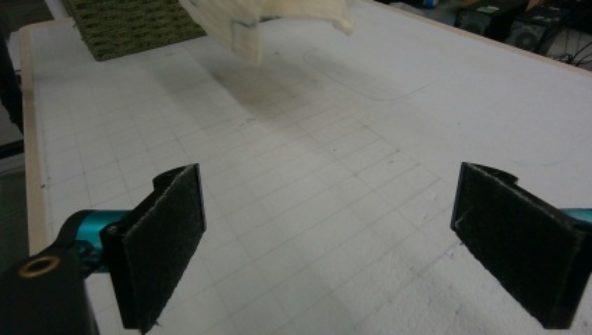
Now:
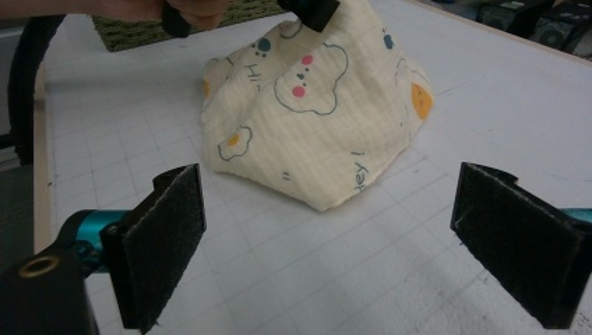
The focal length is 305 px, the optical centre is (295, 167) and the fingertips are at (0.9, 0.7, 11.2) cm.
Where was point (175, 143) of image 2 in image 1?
[163, 144]
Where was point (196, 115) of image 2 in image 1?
[183, 118]
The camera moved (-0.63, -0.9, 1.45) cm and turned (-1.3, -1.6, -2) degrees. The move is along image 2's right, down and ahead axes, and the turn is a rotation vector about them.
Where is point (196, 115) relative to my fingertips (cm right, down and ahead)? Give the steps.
Match in image 1: (183, 118)
Lens distortion: small
Without the rotation = (183, 118) rotated by (1.3, 1.6, 2) degrees = (194, 108)
Disparity in y = 108 - 115 = -7 px, too small to triangulate
Estimated depth ≈ 26.5 cm
Right of the camera = (x - centre x) * depth / focal length = (196 - 295) * 26.5 / 305 = -8.6 cm
Down from the camera = (y - centre y) * depth / focal length = (115 - 167) * 26.5 / 305 = -4.5 cm
From the fingertips = (right, down, depth) - fingertips = (-8.6, -4.5, 26.5) - (0.9, 0.7, 11.2) = (-9.5, -5.2, 15.3) cm
Is that point where the fingertips would close? no
